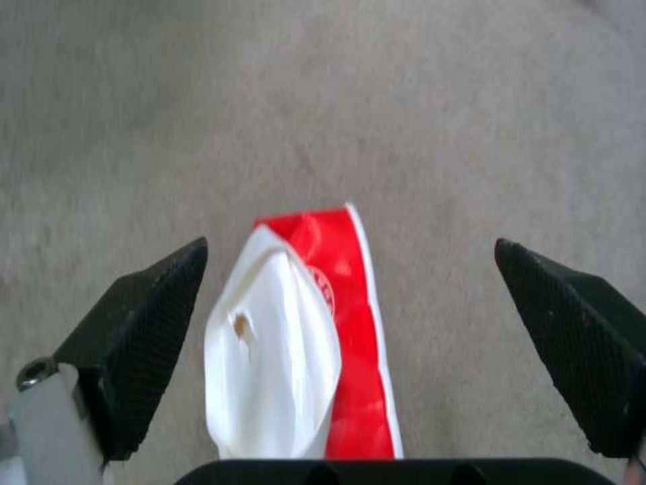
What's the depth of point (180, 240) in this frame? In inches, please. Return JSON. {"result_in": 8.6}
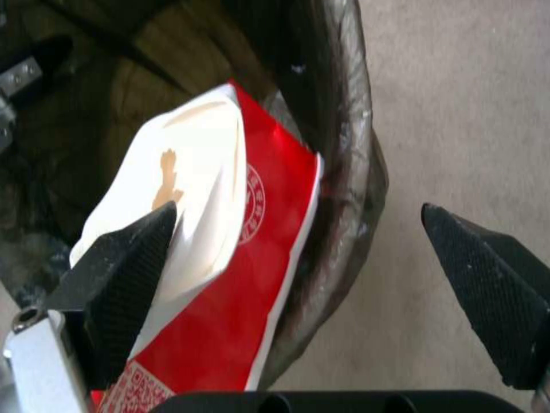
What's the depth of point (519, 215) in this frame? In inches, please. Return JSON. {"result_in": 14.1}
